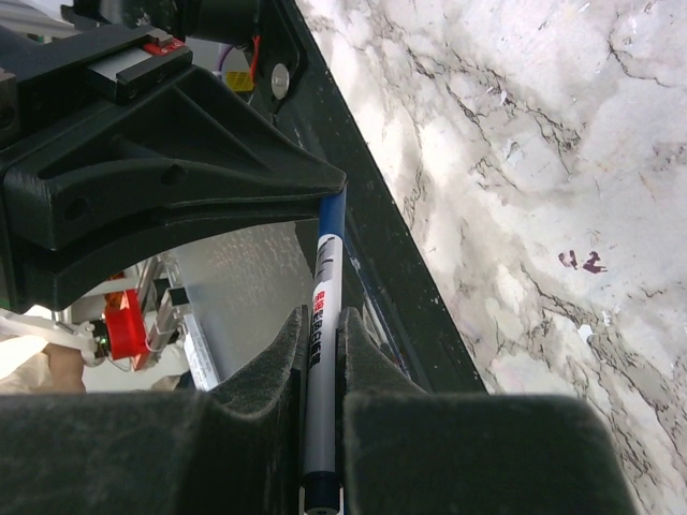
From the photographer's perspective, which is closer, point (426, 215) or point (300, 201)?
point (300, 201)

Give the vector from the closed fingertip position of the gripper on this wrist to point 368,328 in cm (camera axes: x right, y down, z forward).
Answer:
(2.2, 3.3, 17.3)

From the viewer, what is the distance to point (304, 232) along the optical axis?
0.385 m

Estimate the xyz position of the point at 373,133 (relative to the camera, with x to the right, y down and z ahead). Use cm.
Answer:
(1.9, -9.0, 29.8)

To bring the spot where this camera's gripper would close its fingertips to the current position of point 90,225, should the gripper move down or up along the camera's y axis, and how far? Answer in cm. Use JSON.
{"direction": "up", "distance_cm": 3.0}

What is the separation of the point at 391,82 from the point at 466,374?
19.6cm

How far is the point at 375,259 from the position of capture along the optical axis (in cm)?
31.6

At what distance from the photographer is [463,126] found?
9.38 inches

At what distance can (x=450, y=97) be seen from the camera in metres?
0.243

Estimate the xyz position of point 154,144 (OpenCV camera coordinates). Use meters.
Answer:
(-0.070, -0.043, 0.153)

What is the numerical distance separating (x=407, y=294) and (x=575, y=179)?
0.134m

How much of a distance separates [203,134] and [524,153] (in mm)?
154

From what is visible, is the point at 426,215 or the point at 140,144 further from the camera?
the point at 426,215

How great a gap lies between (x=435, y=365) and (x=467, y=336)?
0.039m

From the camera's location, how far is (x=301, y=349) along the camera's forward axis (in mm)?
106

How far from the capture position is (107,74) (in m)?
0.133

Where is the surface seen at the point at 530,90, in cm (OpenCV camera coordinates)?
(9.0, -8.4, 20.5)

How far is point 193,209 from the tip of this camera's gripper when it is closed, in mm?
65

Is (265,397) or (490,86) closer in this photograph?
(265,397)

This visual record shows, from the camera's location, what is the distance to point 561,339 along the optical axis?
211 millimetres

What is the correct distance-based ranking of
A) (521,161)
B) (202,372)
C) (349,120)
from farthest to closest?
1. (202,372)
2. (349,120)
3. (521,161)

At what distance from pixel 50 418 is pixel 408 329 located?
27.6 centimetres

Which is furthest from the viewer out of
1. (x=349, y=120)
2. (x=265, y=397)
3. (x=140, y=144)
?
(x=349, y=120)

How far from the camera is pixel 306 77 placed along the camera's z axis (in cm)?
35.2

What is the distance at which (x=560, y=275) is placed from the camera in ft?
0.677

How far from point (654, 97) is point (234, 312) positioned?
0.494m

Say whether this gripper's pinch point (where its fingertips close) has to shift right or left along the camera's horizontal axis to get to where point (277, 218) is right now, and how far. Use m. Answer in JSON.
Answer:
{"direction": "left", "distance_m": 0.024}
